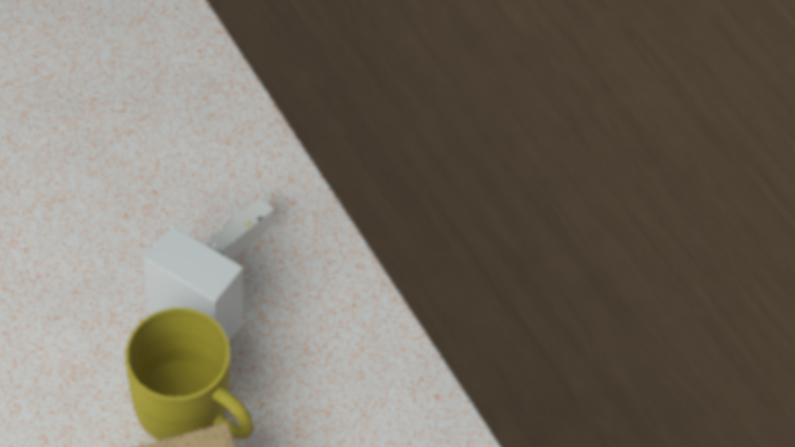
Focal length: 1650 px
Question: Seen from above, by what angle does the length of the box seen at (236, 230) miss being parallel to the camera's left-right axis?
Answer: 47 deg

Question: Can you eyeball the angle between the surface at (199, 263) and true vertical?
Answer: 90 deg

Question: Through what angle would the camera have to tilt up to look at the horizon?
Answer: 57 deg

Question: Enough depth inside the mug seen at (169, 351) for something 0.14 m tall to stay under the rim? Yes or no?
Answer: no

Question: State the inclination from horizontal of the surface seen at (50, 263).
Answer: 0 deg

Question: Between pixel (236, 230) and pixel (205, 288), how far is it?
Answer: 0.11 m

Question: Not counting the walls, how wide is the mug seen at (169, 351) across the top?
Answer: 0.07 m

